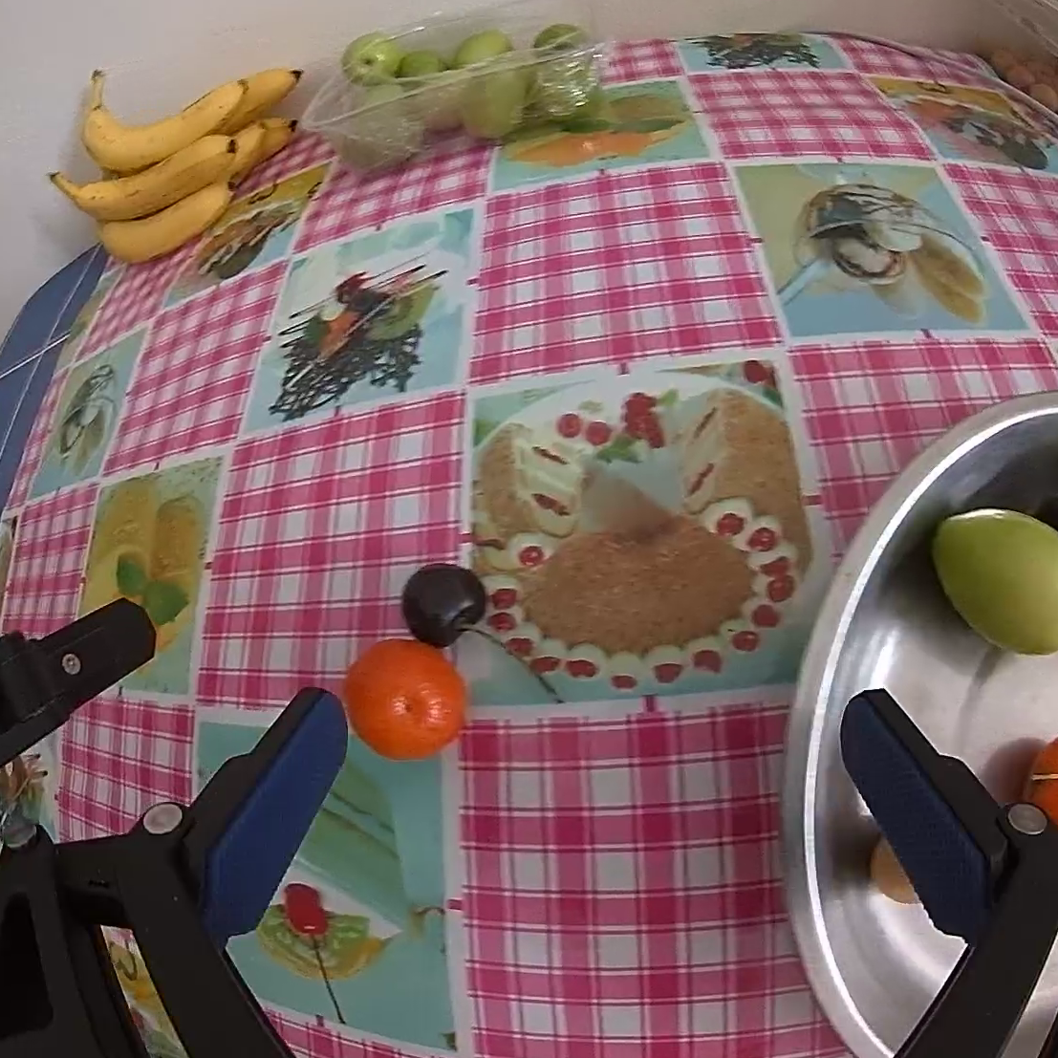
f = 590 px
Prompt: Width across the dark cherry at column 441, row 595, please. Use mm. Format: JSON
Response: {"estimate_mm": 26}

Prompt: Guess how far the dark cherry at column 441, row 595 is from the lens. Use mm. Format: JSON
Response: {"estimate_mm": 171}

Prompt: Where along the depth axis is the metal bowl at column 887, row 630, counting from the camera? Use mm. Format: JSON
Response: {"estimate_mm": 154}

